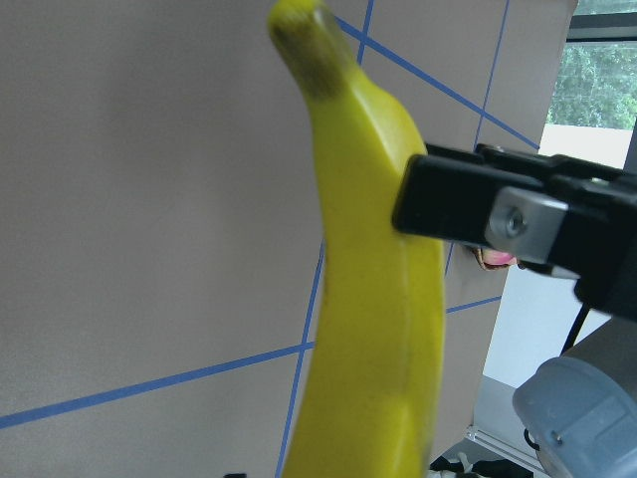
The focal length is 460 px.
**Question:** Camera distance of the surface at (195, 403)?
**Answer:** The surface at (195, 403) appears at a camera distance of 50 centimeters.

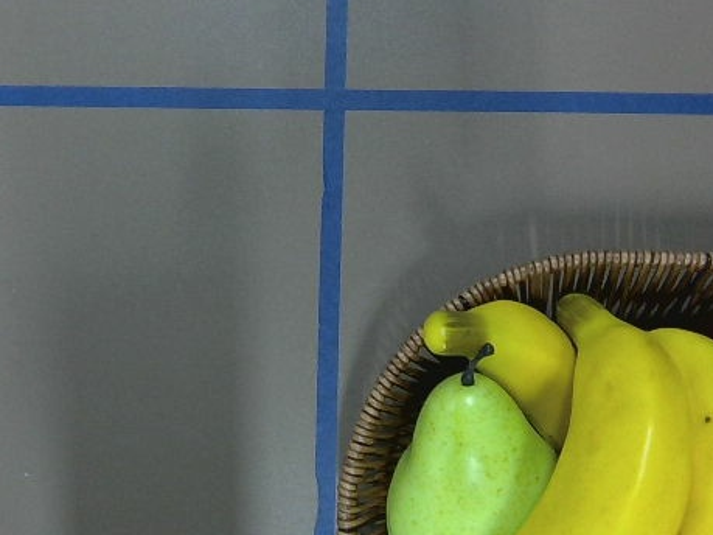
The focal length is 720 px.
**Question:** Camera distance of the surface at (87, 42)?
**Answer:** The surface at (87, 42) appears at a camera distance of 34 centimeters.

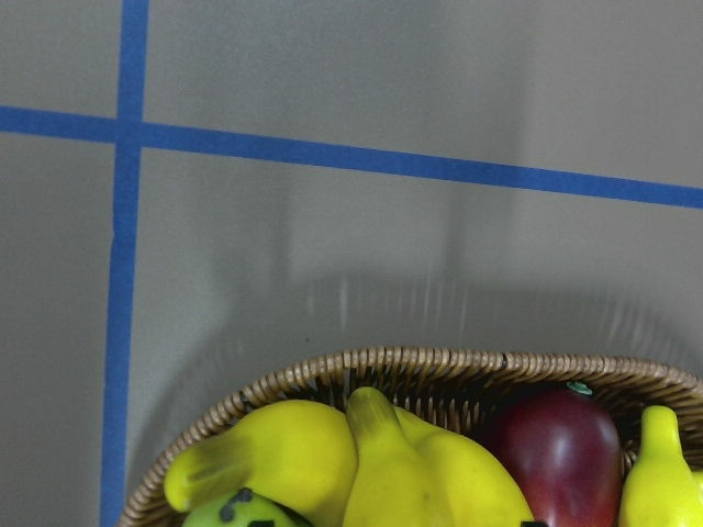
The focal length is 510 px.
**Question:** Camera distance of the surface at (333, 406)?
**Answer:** The surface at (333, 406) appears at a camera distance of 21 centimeters.

